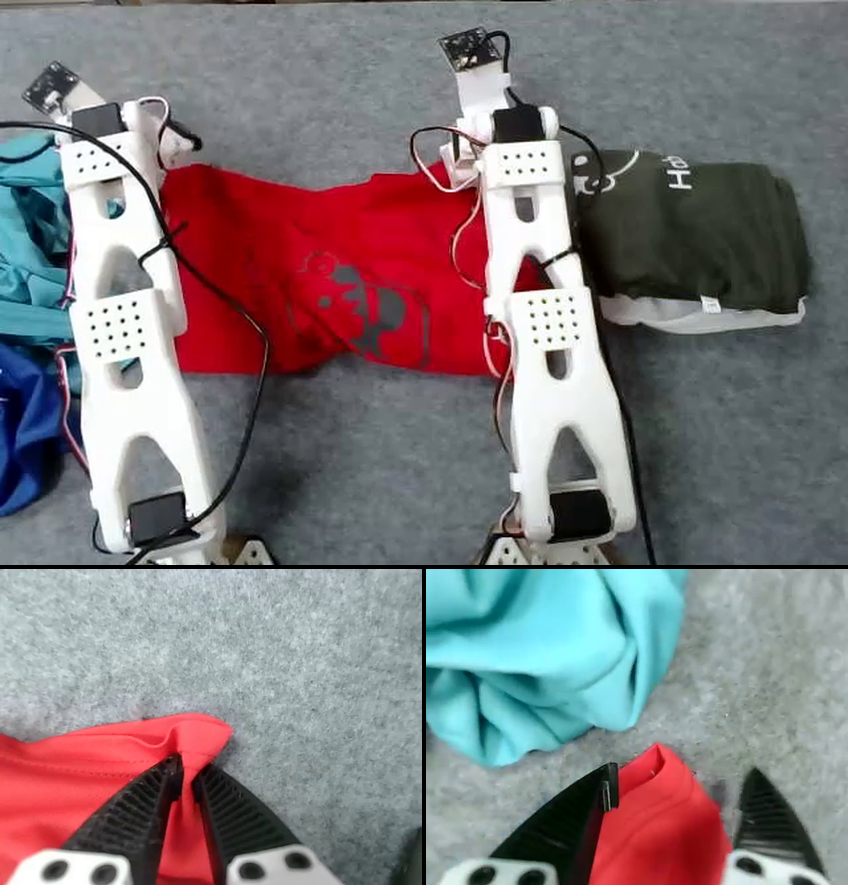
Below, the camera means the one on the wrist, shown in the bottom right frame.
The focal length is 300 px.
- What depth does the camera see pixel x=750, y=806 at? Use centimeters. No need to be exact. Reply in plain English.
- The distance between the lens and pixel x=750, y=806 is 10cm.
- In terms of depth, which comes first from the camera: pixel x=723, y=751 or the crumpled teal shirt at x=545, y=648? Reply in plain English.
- In the comparison between pixel x=723, y=751 and the crumpled teal shirt at x=545, y=648, the closer to the camera is the crumpled teal shirt at x=545, y=648.
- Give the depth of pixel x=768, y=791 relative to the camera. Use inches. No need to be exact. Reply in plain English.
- Pixel x=768, y=791 sits 4in from the camera.
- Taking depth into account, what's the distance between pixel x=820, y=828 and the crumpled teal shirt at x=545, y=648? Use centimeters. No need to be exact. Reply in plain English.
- A string stretched from pixel x=820, y=828 to the crumpled teal shirt at x=545, y=648 would measure 16cm.
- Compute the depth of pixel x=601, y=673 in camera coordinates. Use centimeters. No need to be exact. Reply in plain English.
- The distance between the lens and pixel x=601, y=673 is 7cm.
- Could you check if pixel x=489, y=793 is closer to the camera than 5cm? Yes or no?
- no
